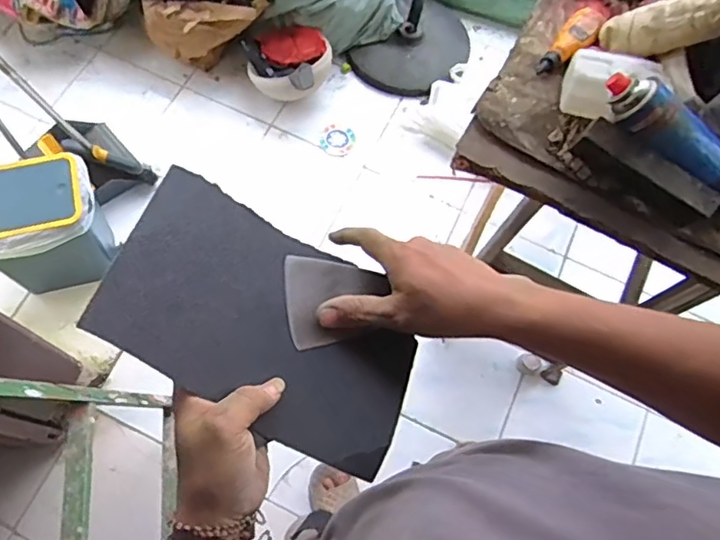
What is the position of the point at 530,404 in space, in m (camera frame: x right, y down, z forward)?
(0.375, 0.302, 1.339)

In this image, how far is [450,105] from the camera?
165.3 centimetres

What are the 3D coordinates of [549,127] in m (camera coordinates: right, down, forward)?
(0.259, -0.198, 0.832)

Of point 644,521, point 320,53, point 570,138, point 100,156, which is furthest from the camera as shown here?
point 320,53

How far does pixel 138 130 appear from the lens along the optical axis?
5.263 ft

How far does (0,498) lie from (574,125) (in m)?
1.300

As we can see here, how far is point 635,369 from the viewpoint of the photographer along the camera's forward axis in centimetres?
40.8

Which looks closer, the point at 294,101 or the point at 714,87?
the point at 714,87

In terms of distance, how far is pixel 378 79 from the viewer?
1.713 metres

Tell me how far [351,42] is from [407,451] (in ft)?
3.719

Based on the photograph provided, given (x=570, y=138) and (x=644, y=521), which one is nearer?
(x=644, y=521)

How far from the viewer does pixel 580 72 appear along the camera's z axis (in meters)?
0.786

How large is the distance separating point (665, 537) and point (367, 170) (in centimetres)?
139.4

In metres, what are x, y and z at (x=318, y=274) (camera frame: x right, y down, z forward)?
(-0.033, 0.003, 0.434)

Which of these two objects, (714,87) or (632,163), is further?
(714,87)

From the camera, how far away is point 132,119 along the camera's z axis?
160.3 cm

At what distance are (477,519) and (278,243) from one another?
224 mm

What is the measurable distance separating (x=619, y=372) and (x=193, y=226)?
30.7 centimetres

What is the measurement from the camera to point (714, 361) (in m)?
0.399

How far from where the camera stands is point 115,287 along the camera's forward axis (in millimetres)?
328

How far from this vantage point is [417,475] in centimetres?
42.8

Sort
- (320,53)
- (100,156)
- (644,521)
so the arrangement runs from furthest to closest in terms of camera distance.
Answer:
(320,53), (100,156), (644,521)

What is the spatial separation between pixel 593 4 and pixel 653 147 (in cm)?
31.1
